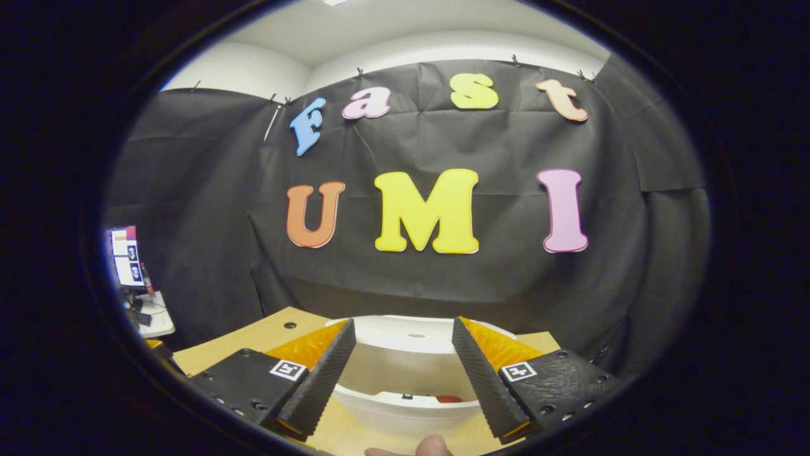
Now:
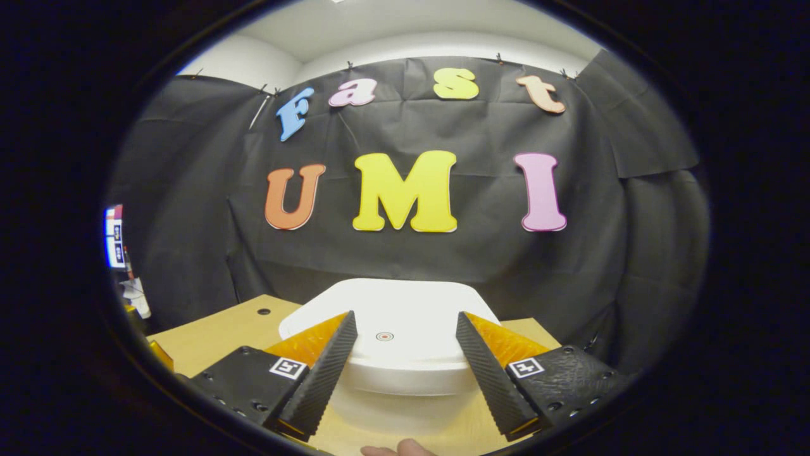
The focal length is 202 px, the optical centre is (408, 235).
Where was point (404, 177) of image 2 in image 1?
[425, 198]
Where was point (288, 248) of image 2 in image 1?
[312, 265]
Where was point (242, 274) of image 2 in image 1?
[267, 289]
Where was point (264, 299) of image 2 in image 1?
[289, 313]
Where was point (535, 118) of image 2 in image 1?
[558, 128]
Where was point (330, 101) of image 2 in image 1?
[344, 113]
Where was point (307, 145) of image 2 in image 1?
[324, 160]
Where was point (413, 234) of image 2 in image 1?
[435, 255]
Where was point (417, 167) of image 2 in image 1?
[439, 187]
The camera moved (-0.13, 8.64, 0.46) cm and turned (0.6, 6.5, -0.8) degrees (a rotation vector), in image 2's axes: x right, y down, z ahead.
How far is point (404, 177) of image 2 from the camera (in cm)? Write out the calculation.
Same point in image 1: (425, 198)
Lens distortion: too large to triangulate
Depth by eye ≈ 66.7 cm
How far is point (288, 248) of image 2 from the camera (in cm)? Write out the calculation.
Same point in image 1: (312, 265)
Lens distortion: too large to triangulate
Depth by eye ≈ 72.7 cm
